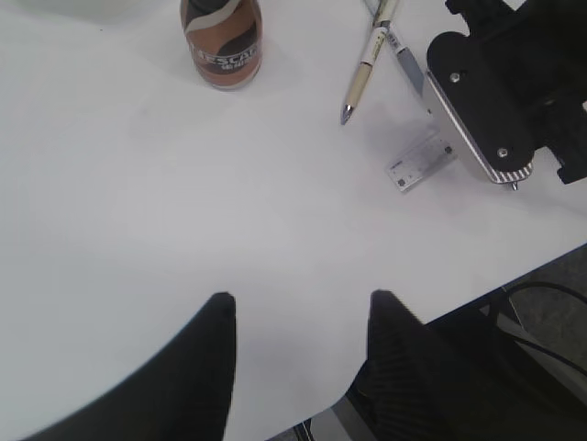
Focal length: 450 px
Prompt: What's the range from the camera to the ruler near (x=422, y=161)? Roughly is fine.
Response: It's about 16 in away.

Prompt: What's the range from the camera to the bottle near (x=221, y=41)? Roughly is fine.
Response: It's about 12 in away.

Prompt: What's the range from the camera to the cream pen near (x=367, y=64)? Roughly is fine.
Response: It's about 15 in away.

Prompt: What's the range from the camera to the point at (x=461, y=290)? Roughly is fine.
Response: It's about 15 in away.

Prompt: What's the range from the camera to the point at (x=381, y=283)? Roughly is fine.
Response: It's about 15 in away.

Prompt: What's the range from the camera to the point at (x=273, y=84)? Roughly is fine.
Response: It's about 16 in away.

